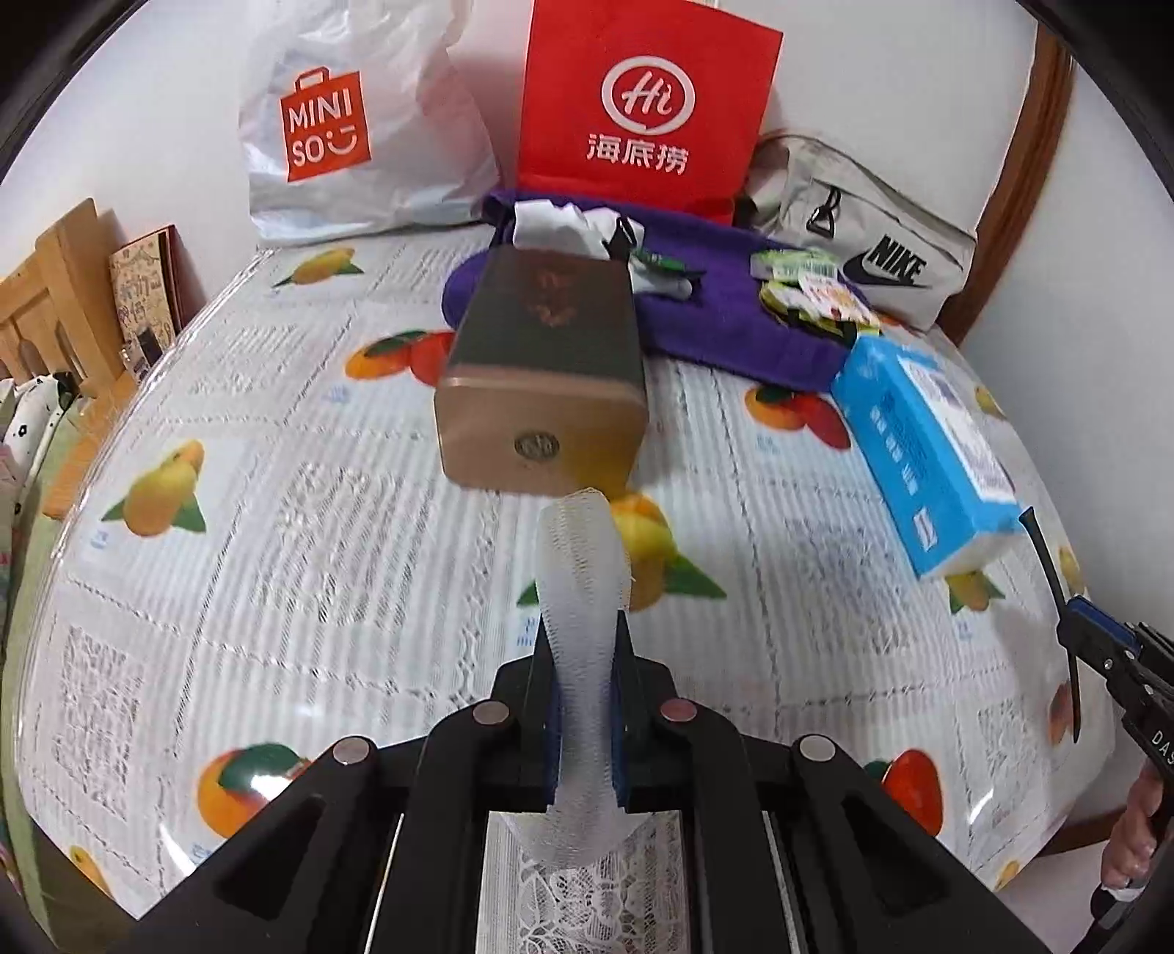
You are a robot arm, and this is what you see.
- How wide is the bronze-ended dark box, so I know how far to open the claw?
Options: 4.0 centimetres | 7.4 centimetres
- 7.4 centimetres
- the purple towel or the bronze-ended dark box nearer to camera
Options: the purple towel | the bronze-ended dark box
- the bronze-ended dark box
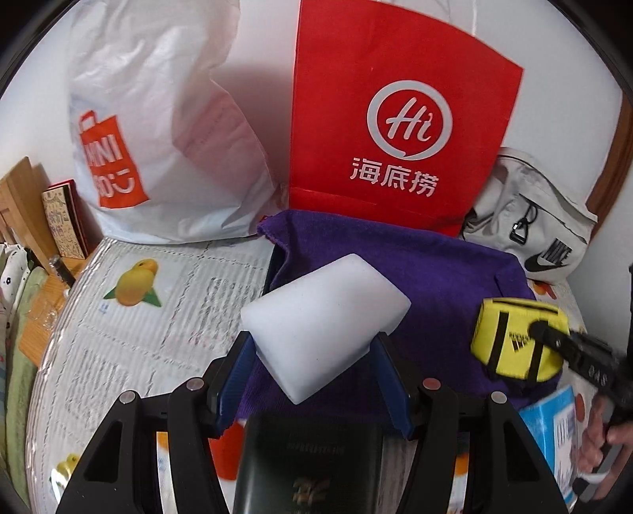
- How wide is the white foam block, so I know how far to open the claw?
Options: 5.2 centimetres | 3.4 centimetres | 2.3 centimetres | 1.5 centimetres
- 5.2 centimetres
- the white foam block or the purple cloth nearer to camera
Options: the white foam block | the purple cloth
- the white foam block
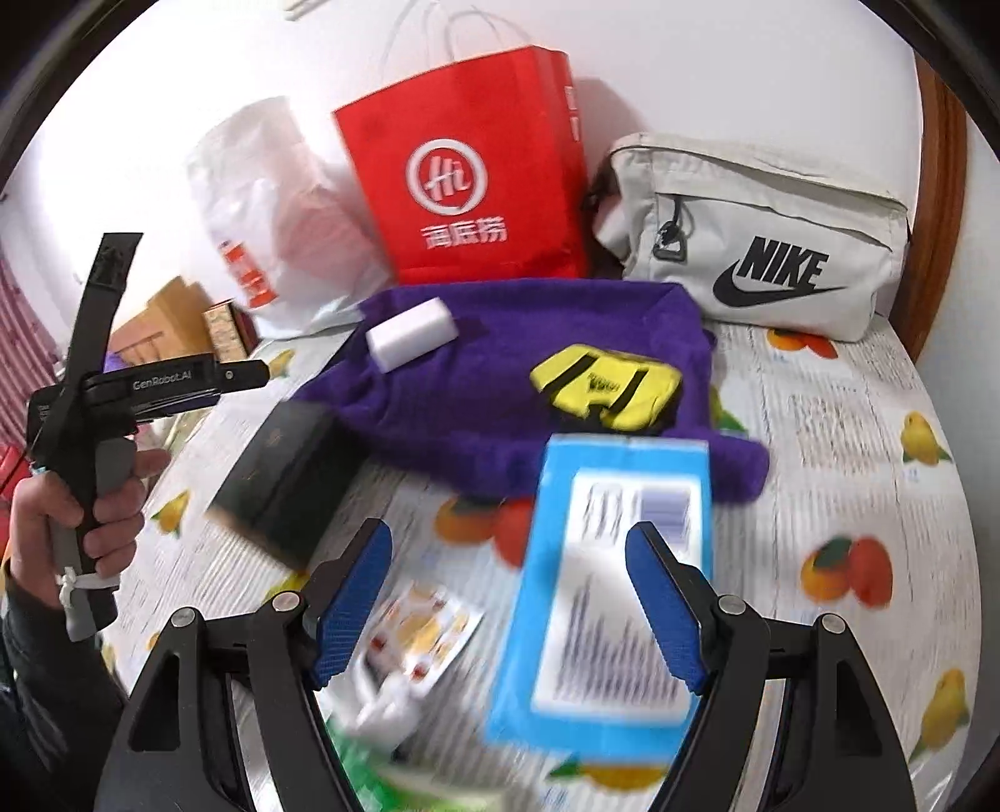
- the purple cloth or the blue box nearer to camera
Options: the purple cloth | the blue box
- the blue box
